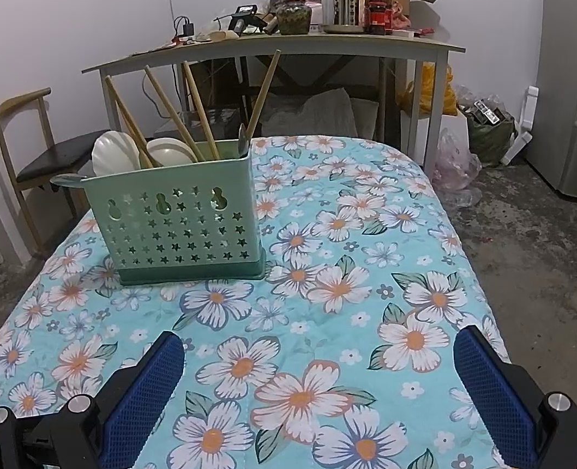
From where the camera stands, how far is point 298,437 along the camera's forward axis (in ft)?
0.722

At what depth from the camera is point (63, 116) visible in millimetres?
1354

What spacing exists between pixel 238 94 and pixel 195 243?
6.105 ft

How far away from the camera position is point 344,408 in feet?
0.778

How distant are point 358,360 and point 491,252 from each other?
3.741ft

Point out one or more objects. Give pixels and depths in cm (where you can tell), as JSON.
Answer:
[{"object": "green perforated utensil holder", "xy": [181, 224], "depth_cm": 33.9}, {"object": "wooden chair", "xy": [42, 153], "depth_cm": 122.5}, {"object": "floral cloth", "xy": [320, 317], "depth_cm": 31.9}, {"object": "cluttered desk", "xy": [277, 44]}]

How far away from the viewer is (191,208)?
328mm

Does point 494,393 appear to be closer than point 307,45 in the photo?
Yes

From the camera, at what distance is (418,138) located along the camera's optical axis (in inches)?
59.69

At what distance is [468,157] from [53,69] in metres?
2.118

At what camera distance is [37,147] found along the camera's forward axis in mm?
1223

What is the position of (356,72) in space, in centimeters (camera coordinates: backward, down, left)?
(-170.8, -91.4, -37.0)

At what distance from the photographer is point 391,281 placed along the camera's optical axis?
346mm

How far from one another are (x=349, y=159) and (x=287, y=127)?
31.23 inches

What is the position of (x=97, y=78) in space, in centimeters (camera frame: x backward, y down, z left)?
(-153.2, -88.0, 109.8)

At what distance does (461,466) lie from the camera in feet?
0.601

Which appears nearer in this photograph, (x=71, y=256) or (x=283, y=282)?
(x=283, y=282)

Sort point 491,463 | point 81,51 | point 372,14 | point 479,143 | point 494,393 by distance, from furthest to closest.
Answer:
point 479,143 > point 81,51 > point 372,14 > point 491,463 > point 494,393
